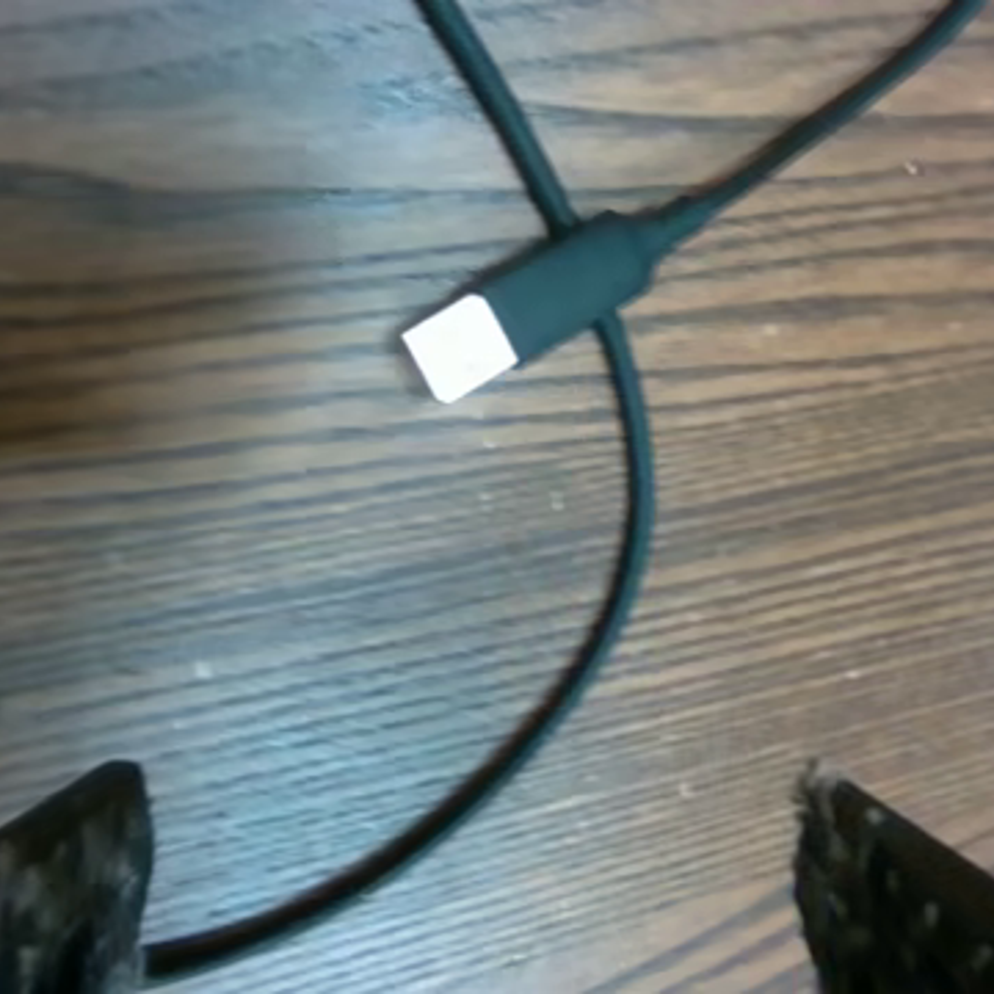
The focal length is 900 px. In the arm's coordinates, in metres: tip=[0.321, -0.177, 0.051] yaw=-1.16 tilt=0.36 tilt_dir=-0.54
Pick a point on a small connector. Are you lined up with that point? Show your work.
Small connector: pixel (534, 302)
Where the gripper would land: (375, 615)
Offset right in the picture ≈ 0.023 m
Offset up in the picture ≈ 0.052 m
Picture right, in the arm's axes = (cos(yaw), sin(yaw)) = (cos(-1.16), sin(-1.16)) = (0.399, -0.917)
Picture up, in the arm's axes = (-sin(yaw), cos(yaw)) = (0.917, 0.399)
Move = offset right × picture right + offset up × picture up = 0.023 × (0.399, -0.917) + 0.052 × (0.917, 0.399) = (0.057, 0.000) m
Goal = tip + move = (0.321, -0.177) + (0.057, 0.000) = (0.378, -0.177) m
Distance to move = √(0.057² + 0.000²) = 0.057 m
Lined up (within 0.02 m)? 0.057 ≥ 0.02, so no
